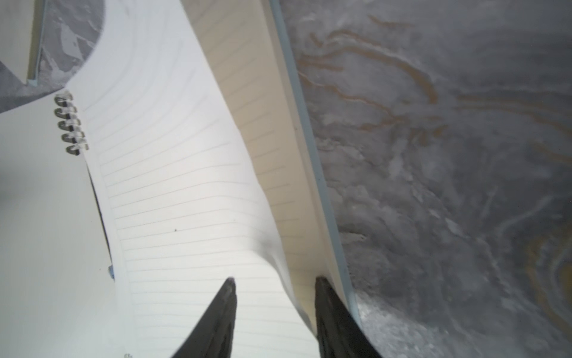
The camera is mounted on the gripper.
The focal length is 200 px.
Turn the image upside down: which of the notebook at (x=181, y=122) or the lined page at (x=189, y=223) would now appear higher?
the lined page
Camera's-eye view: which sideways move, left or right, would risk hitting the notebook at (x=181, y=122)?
left
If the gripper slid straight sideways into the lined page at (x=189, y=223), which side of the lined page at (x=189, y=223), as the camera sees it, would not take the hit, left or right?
left
